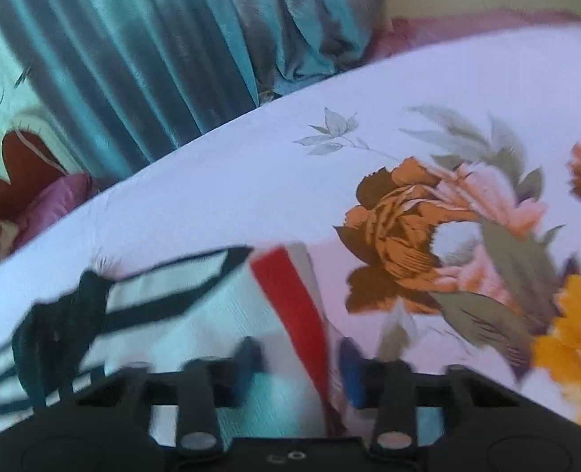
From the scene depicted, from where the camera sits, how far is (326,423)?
0.369 ft

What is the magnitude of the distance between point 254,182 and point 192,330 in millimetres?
136

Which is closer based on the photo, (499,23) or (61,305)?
(61,305)

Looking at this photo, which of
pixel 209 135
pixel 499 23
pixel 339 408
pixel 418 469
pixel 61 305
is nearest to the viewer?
pixel 418 469

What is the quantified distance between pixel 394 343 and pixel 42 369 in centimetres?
27.3

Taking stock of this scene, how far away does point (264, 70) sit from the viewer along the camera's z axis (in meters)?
1.19

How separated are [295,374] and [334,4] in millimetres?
1281

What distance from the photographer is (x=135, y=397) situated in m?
0.07

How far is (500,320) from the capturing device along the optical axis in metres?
0.13

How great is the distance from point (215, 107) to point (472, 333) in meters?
1.36

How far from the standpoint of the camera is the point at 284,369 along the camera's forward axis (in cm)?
12.8

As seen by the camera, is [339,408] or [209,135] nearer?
[339,408]

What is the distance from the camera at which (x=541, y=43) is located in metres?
0.27

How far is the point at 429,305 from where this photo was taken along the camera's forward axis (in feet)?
0.48

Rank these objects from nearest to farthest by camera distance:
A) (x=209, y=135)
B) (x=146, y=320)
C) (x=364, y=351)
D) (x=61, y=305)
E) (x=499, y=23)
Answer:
(x=364, y=351)
(x=146, y=320)
(x=61, y=305)
(x=209, y=135)
(x=499, y=23)

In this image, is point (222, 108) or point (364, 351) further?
point (222, 108)

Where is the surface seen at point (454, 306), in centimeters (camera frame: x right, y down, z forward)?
(7.8, 3.3, 14.3)

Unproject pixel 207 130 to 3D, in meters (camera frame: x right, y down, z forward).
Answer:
(-0.351, -0.453, 1.337)

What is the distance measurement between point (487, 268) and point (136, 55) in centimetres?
136.1

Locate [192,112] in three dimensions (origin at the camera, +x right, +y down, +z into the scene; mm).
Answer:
(-404, -517, 1276)

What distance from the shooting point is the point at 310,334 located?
0.14m

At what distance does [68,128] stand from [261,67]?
34.17 inches

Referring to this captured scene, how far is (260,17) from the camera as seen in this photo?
102.4cm
